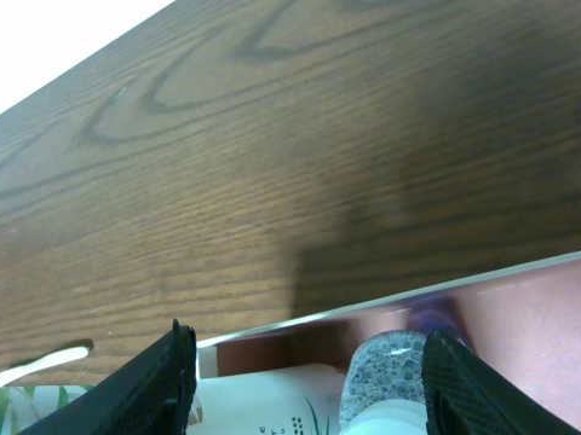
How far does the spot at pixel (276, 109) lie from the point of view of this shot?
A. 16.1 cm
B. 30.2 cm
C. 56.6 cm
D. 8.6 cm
B
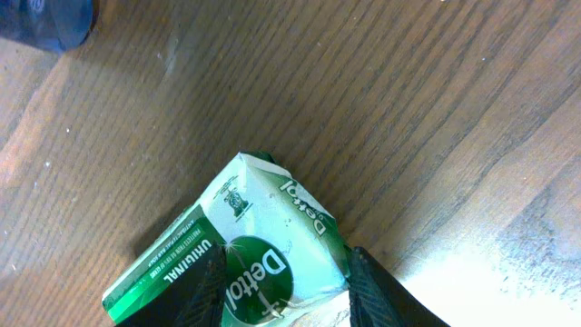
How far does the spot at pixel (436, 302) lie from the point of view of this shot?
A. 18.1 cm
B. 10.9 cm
B
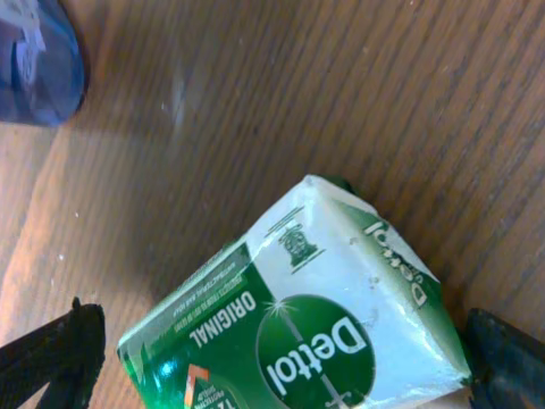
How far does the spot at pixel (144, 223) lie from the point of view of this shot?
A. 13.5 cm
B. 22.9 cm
A
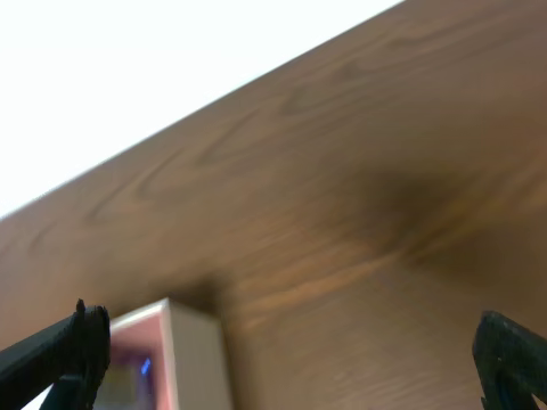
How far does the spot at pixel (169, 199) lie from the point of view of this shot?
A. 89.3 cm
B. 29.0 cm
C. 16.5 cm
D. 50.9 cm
D
